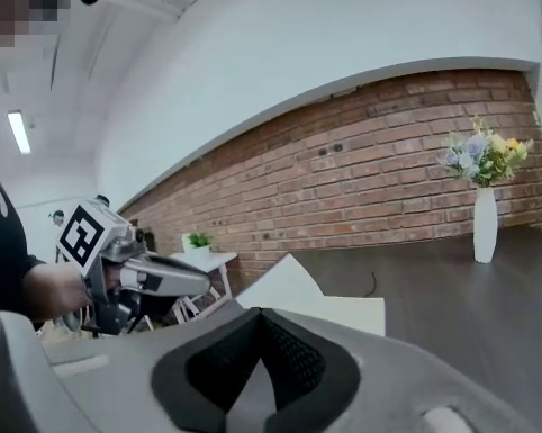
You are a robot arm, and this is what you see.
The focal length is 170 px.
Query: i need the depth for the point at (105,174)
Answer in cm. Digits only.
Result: 215.1
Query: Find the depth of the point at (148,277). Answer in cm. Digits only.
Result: 15.2
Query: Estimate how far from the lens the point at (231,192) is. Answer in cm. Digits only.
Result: 100.5
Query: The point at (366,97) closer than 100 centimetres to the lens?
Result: yep
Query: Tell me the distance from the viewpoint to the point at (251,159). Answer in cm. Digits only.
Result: 90.0
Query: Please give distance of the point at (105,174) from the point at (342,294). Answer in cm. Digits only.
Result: 361.8
